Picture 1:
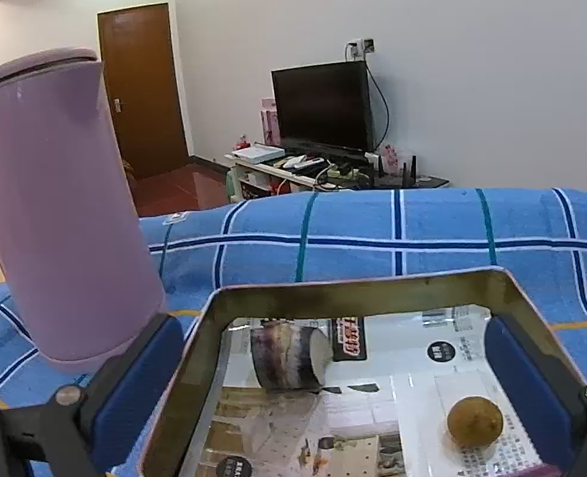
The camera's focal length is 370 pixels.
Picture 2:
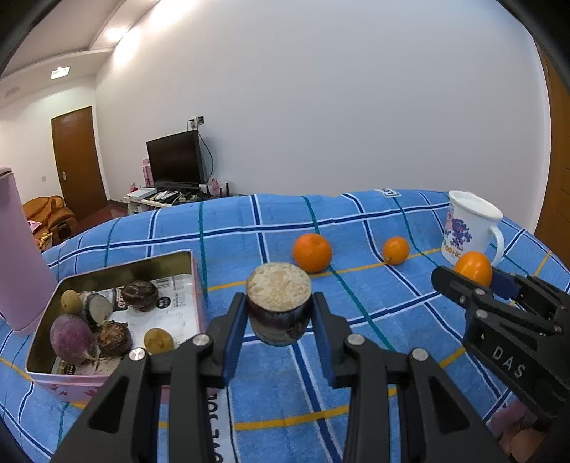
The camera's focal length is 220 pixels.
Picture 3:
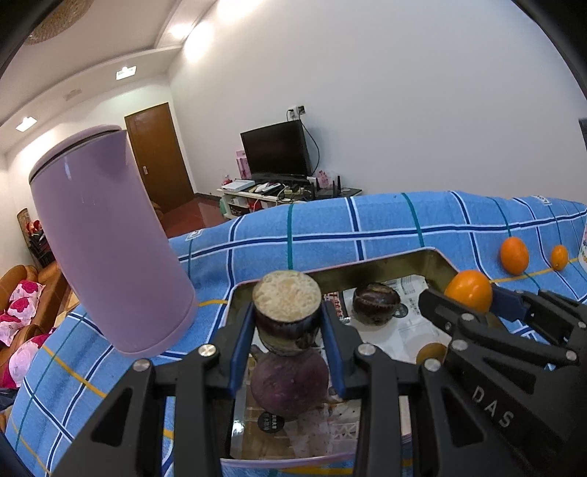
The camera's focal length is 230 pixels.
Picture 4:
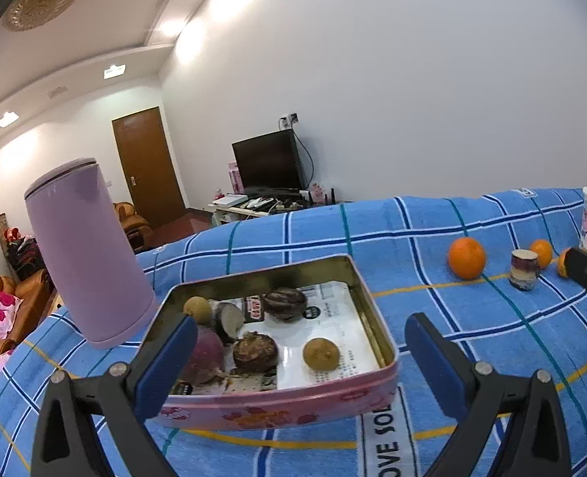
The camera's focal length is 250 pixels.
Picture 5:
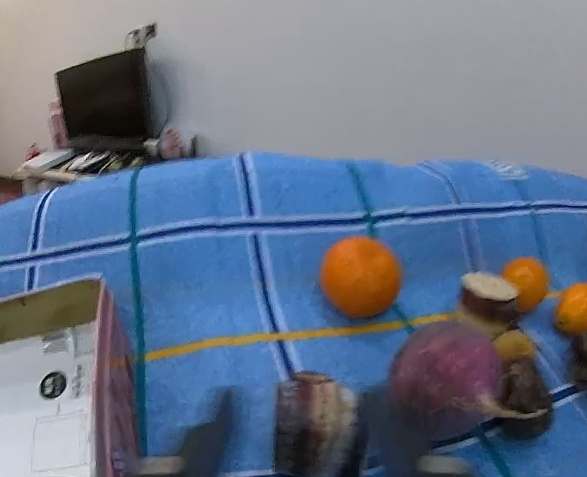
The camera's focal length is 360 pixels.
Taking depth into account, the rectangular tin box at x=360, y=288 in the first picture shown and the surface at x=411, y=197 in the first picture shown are 4.7 in apart.
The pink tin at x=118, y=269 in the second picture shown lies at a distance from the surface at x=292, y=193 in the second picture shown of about 50.8 in.
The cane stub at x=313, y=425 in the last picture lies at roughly 3.9 in from the camera.
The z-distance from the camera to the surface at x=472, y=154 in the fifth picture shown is 41.8 in.
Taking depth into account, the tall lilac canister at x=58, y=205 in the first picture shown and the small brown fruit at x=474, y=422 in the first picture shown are 10.8 in apart.
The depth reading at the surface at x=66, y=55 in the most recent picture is 67.3 in.
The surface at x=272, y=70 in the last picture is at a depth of 49.5 in.
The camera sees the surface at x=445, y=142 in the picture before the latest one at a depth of 40.3 in.
